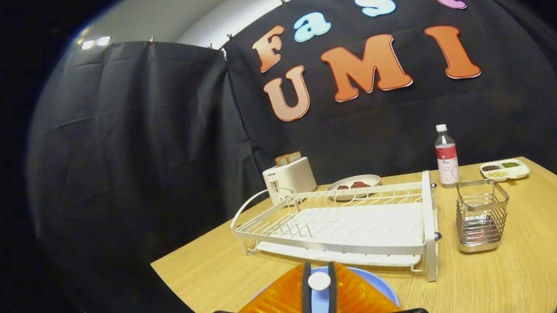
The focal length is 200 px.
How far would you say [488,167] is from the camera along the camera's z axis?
1.203 ft

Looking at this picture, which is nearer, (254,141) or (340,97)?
(340,97)

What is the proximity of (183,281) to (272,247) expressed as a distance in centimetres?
25.7

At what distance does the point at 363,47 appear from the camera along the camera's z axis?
0.698 m

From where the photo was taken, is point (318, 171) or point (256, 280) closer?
point (256, 280)

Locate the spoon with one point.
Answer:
(319, 281)

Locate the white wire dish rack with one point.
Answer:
(343, 226)

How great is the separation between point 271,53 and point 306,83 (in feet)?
1.062

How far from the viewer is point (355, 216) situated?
1.385ft

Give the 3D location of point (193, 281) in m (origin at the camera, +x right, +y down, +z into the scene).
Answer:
(-0.214, 0.310, 0.355)

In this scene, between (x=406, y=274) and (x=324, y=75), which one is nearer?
(x=406, y=274)

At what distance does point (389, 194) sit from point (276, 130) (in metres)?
0.721

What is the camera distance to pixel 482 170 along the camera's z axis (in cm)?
36.6

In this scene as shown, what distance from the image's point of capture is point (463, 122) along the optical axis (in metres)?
0.510

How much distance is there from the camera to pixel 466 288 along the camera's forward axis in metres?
0.105

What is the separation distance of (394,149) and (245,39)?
114.4 centimetres

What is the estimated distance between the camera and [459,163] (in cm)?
54.2

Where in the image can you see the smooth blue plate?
(378, 285)

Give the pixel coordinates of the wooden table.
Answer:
(512, 285)

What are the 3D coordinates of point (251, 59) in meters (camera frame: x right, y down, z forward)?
(-0.189, -0.669, 1.099)

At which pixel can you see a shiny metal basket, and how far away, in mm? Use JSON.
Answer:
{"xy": [481, 215], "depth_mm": 197}

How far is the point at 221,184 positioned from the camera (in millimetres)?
1083
